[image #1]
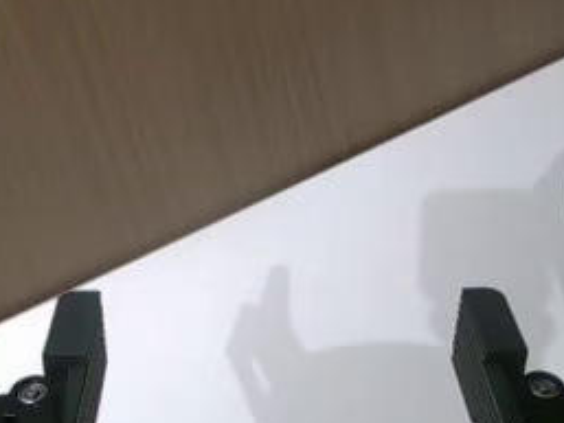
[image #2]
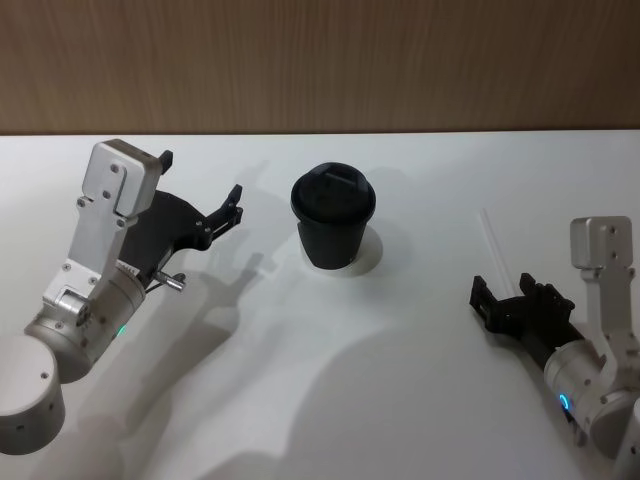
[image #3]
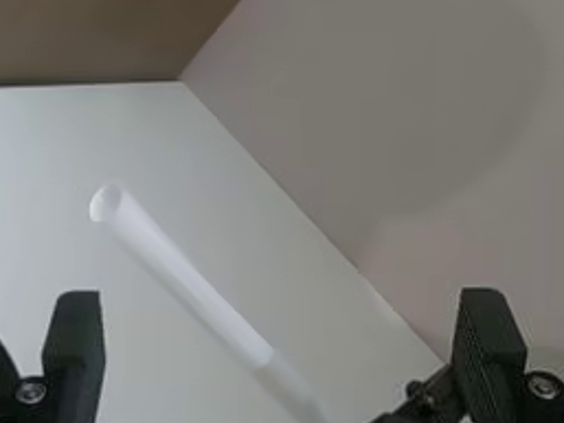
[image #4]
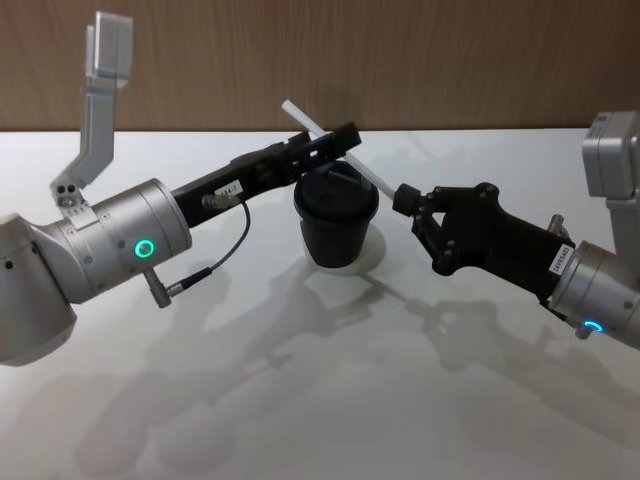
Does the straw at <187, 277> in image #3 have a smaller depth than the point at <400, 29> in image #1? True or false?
False.
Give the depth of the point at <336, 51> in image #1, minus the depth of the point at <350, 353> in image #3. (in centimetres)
-25.6 cm.
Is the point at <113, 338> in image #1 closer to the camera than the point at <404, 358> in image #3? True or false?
True.
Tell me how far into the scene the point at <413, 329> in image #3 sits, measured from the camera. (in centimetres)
79.1 cm.
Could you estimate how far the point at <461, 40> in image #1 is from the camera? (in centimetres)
46.4 cm.
